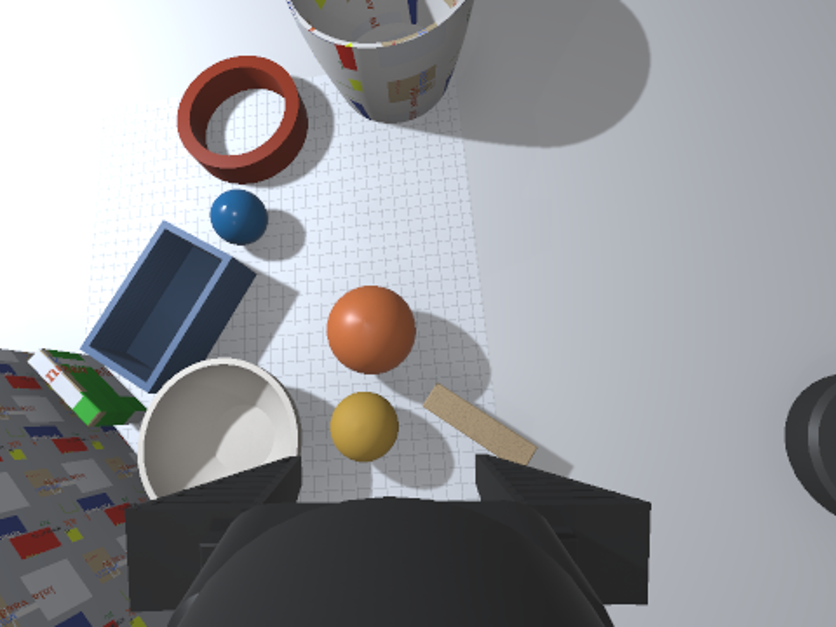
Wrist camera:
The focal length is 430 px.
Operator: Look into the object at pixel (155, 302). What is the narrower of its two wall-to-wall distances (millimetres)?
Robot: 50
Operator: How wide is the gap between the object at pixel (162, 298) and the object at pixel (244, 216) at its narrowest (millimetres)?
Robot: 9
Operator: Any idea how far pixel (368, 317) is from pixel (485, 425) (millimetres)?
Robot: 98
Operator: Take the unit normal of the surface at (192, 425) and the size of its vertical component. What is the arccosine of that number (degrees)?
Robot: 40
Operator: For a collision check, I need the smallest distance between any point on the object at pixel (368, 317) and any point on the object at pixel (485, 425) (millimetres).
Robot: 25
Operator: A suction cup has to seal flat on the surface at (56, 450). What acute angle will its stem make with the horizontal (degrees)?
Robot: 0
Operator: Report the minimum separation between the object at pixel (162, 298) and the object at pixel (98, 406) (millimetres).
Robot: 14
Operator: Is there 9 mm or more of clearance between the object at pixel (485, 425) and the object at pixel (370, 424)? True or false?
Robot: true
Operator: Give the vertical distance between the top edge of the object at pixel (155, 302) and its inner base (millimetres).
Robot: 35
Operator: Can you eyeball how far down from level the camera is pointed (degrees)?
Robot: 78
